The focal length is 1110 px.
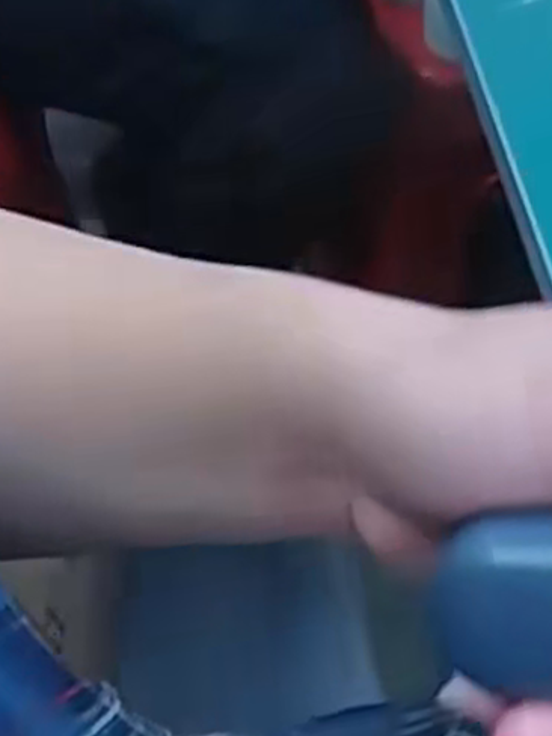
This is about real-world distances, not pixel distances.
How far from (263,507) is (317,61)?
491 mm

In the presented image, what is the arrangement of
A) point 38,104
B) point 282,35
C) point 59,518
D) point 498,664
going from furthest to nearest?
point 38,104 > point 282,35 > point 59,518 > point 498,664

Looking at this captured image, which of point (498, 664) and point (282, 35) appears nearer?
point (498, 664)

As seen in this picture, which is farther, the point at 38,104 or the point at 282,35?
the point at 38,104

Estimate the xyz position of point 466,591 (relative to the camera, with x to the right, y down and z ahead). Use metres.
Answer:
(0.035, 0.040, 0.201)

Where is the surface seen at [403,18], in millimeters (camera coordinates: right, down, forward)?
(94, -257, 797)

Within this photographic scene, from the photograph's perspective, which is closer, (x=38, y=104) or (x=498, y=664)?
(x=498, y=664)

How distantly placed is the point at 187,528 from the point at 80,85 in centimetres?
51.2

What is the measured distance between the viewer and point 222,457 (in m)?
0.263

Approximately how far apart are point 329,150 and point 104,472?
52.9cm

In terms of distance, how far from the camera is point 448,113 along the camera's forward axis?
2.503 ft

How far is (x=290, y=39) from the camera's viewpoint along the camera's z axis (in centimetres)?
68.1

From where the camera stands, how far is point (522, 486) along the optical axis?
196 millimetres

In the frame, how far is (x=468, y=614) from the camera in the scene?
20.2 cm

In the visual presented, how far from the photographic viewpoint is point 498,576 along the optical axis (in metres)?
0.198

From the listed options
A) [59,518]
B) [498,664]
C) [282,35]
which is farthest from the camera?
[282,35]

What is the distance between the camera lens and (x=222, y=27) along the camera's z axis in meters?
0.688

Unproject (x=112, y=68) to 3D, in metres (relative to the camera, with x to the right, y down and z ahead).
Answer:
(-0.107, -0.196, 0.724)

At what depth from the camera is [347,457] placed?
0.237m

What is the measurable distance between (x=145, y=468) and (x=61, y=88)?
53.1cm

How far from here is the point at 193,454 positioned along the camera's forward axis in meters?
0.268

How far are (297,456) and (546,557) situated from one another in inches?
2.76

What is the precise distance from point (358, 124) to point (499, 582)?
0.601 m
